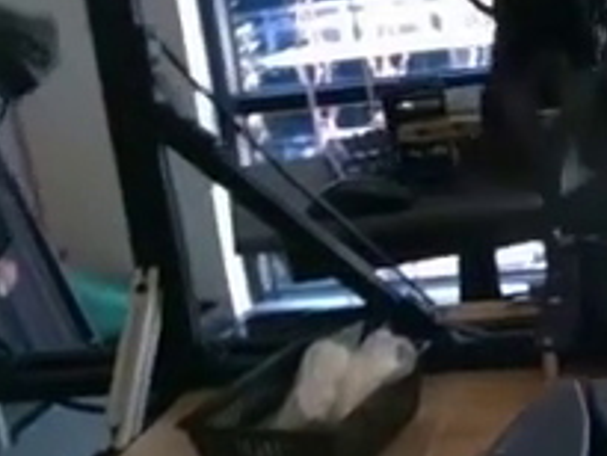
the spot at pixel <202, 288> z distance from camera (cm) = 84.9
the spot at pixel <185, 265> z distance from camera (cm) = 82.1
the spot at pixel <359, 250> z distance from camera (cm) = 82.0
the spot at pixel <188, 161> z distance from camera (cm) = 83.5
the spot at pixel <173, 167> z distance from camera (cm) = 81.7
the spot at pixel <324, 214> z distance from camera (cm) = 86.7
